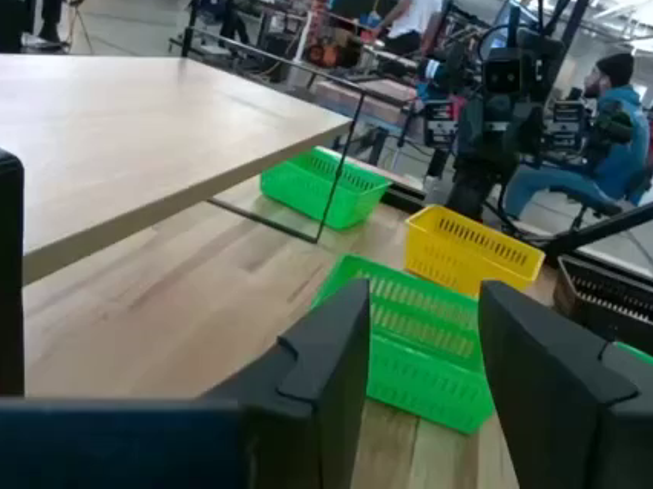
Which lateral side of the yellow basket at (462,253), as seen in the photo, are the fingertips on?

Left

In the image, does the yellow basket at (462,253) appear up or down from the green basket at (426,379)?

Up

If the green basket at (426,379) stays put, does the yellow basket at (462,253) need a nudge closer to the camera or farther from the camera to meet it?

Closer

